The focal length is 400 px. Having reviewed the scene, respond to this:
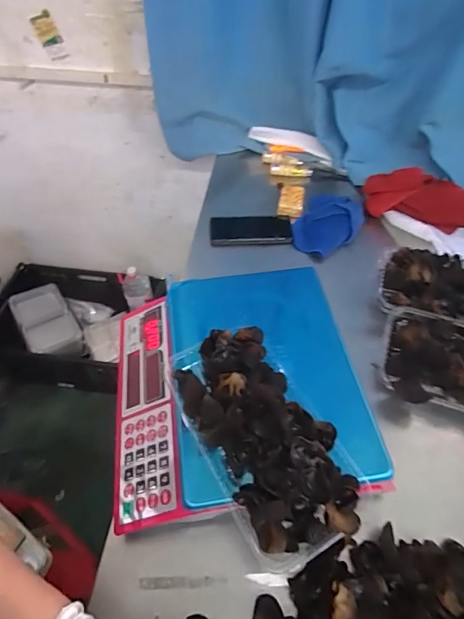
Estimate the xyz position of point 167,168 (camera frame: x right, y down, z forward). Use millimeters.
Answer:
(-190, -416, 1140)

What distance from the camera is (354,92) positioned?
81.0 centimetres

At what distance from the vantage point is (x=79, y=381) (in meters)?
1.459

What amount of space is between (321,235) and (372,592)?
0.551 m

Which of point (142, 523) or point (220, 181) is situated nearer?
point (142, 523)

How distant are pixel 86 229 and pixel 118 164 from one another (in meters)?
0.335

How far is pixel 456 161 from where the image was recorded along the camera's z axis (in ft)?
2.649

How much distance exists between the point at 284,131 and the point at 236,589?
89.1 centimetres

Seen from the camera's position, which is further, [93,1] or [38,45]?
[38,45]

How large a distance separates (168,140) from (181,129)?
6.0 centimetres

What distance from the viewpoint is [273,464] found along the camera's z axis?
411 mm

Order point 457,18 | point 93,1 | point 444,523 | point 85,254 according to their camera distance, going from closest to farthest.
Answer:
point 444,523, point 457,18, point 93,1, point 85,254

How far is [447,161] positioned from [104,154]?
2.925 ft

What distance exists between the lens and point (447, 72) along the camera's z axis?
2.312 feet

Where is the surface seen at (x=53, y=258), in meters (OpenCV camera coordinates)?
(-0.700, -0.201, 1.529)

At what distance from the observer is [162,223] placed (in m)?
1.315

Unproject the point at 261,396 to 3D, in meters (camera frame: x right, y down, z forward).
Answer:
(0.031, 0.093, 0.448)

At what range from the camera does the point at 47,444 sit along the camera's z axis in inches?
53.41

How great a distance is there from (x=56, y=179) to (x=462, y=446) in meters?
1.243

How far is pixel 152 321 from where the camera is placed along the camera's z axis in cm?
60.3

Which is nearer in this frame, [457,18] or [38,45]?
[457,18]

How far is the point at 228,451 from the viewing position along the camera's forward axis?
0.440 meters

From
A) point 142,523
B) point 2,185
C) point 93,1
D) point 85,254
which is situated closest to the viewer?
point 142,523
